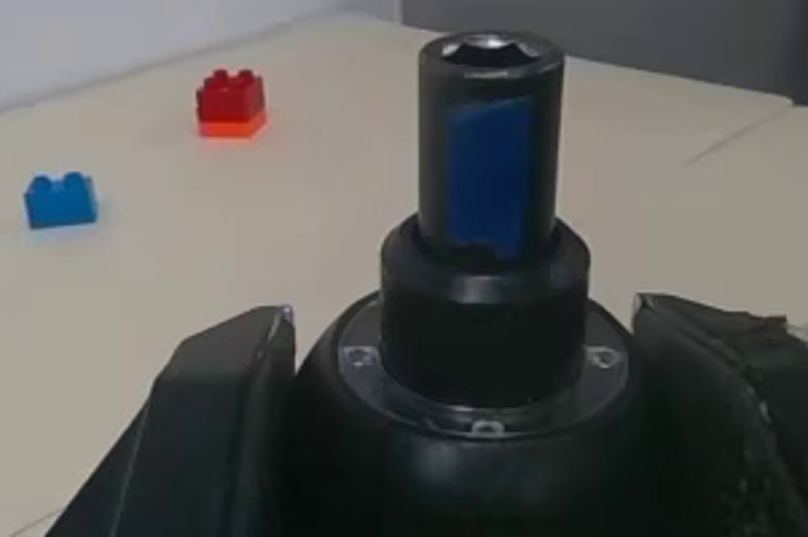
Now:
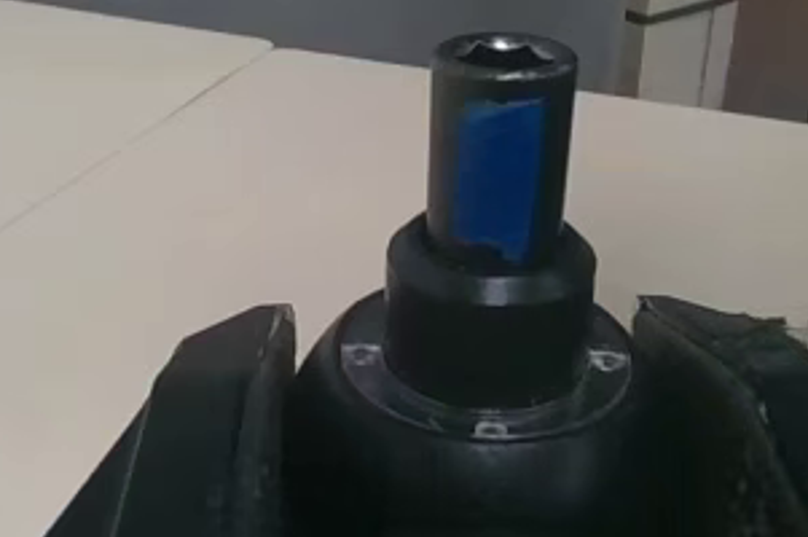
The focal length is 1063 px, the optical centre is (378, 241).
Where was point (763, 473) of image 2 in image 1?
on the gripper
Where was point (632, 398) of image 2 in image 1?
on the gripper
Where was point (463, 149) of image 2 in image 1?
on the gripper
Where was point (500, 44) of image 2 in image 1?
on the gripper
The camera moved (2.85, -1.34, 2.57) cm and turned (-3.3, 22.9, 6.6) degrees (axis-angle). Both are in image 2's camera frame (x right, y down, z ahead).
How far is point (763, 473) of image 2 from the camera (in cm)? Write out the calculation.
In image 1: it moves with the camera, so can't triangulate
Depth ≈ 6.8 cm
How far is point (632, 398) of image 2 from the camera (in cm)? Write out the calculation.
In image 1: it moves with the camera, so can't triangulate
Depth ≈ 8.3 cm
